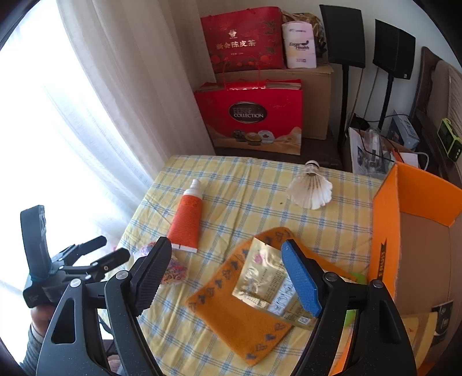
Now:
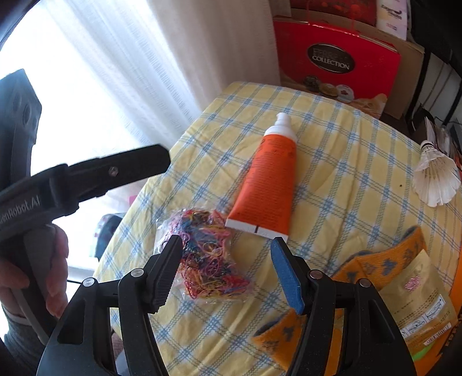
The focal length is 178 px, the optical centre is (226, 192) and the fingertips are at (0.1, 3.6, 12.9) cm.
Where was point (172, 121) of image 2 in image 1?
[136, 188]
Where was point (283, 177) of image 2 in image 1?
[190, 218]
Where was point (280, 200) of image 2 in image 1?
[189, 230]
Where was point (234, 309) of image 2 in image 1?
[176, 292]
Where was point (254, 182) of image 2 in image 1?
[176, 222]
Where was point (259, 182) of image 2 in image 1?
[178, 222]
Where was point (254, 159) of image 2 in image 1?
[178, 210]
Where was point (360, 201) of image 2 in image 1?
[244, 221]
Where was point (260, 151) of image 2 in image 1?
[179, 205]
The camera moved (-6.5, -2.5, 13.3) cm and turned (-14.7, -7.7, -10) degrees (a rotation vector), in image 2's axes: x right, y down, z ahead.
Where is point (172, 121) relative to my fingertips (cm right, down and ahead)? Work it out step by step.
In image 1: (136, 188)
Lens distortion: small
Without the rotation = (136, 188) rotated by (14.7, 7.7, 10) degrees = (167, 129)
Disparity in y = 129 − 121 = 8 px, too small to triangulate
Depth by eye ≈ 29.3 cm
Right of the camera ≈ -9.7 cm
Down from the camera ≈ -12.8 cm
From the fingertips = (right, down, depth) − fingertips = (-9.7, -12.8, 29.3) − (0.1, 3.6, 12.9) = (-9.8, -16.4, 16.4) cm
Would the fingertips close on that exact spot? no
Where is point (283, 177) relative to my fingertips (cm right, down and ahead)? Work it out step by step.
In image 1: (190, 218)
Lens distortion: small
Without the rotation = (190, 218) rotated by (14.7, 7.7, 10) degrees = (214, 168)
Disparity in x = 214 − 283 = -69 px
Pixels from centre = 214 − 226 = -12 px
Depth = (focal length × move right − pixels from centre × move ahead) ÷ disparity = (178 × (-6.5) − (-12) × 13.3) ÷ (-69) = (-1157 − (-159.6)) ÷ (-69) = -997.4 ÷ (-69) = 14.5 cm
Right of the camera ≈ 4.9 cm
Down from the camera ≈ -1.3 cm
From the fingertips = (right, down, depth) − fingertips = (4.9, -1.3, 14.5) − (0.1, 3.6, 12.9) = (4.8, -4.9, 1.6) cm
Would the fingertips close on that exact spot? no
